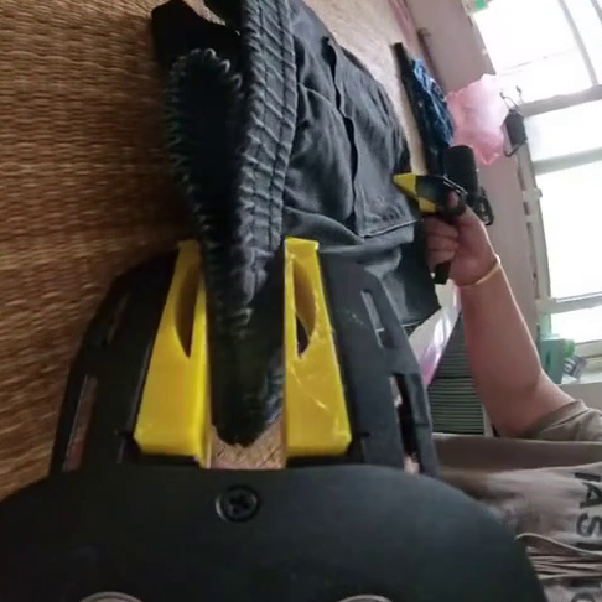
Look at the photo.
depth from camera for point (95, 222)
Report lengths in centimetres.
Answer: It's roughly 17.2 centimeters from the lens.
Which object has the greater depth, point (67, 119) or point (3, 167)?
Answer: Farther: point (67, 119)
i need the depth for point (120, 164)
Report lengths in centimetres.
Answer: I'd say 18.4 centimeters.
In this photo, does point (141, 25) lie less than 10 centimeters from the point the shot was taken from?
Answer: nope
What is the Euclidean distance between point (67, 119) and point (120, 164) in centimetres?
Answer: It's about 4.4 centimeters.
